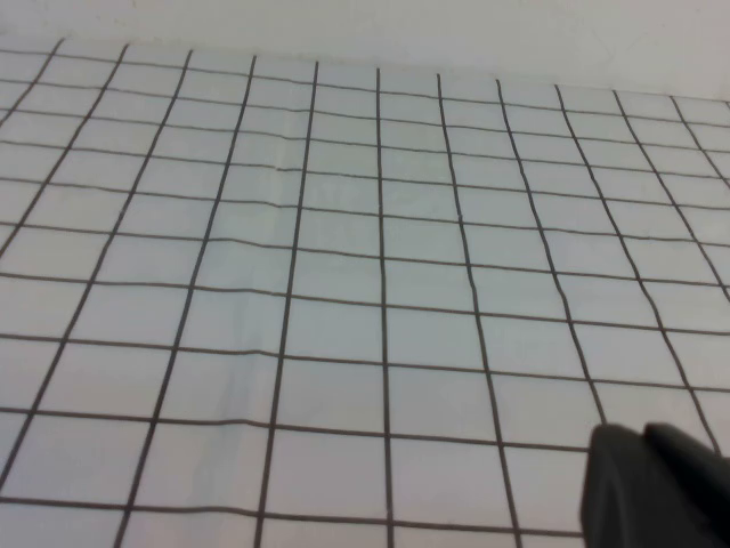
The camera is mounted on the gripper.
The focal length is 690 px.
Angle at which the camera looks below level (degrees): 41
